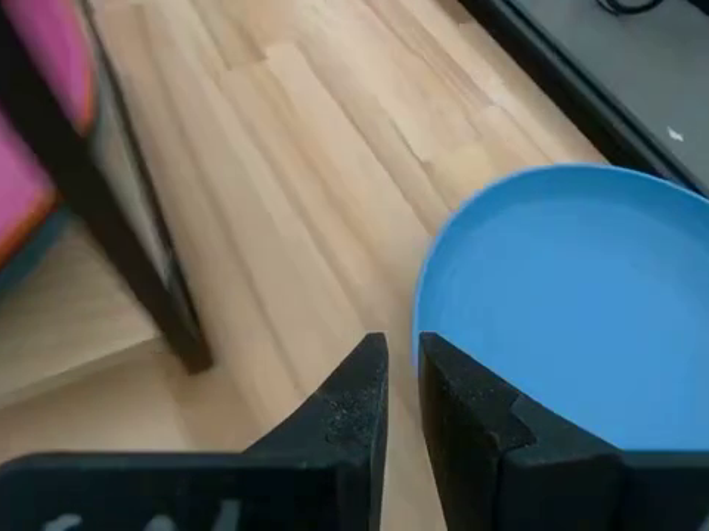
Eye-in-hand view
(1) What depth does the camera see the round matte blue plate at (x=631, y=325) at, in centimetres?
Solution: 23.8
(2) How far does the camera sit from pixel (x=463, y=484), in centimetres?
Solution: 7.5
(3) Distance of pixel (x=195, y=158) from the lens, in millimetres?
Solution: 266
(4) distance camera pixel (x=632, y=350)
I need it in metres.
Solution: 0.233
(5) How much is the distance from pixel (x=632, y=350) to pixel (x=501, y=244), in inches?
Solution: 3.2
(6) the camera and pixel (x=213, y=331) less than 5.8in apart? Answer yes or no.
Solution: No
